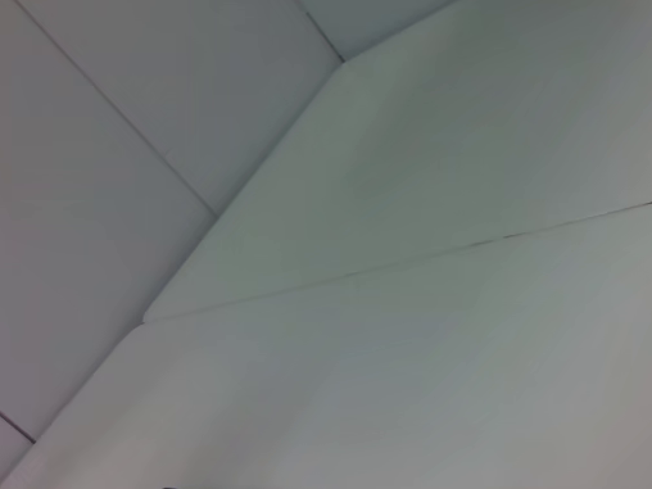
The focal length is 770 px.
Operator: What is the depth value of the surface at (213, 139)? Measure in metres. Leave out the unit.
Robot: 1.121
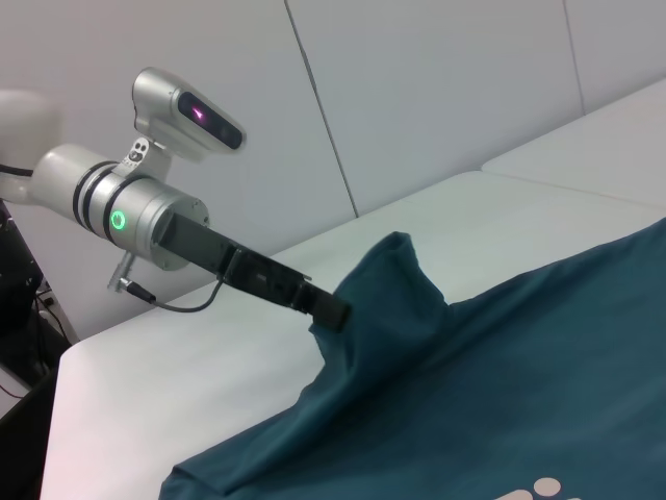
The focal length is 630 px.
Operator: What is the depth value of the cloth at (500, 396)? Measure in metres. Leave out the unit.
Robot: 0.403
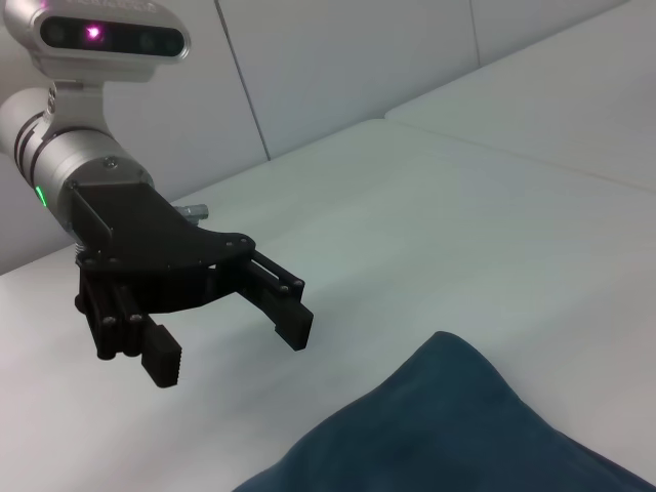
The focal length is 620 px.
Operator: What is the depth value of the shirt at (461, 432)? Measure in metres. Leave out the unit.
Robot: 0.338
